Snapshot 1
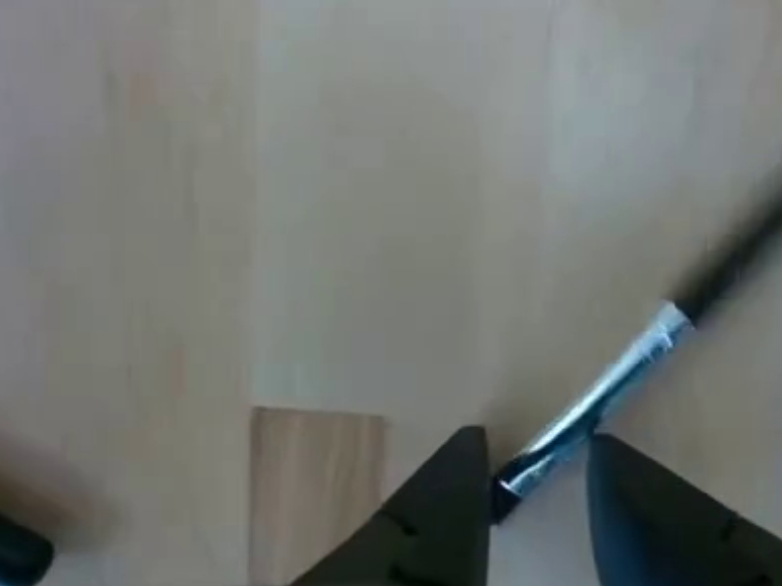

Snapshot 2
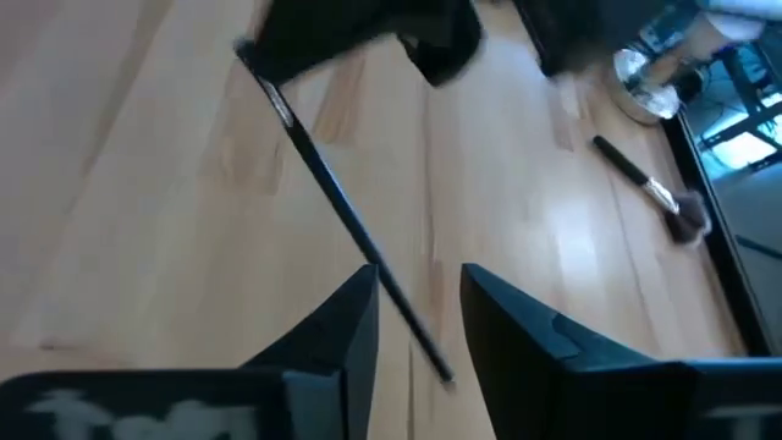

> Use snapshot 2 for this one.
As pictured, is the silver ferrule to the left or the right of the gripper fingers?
Right
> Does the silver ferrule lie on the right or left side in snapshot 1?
Right
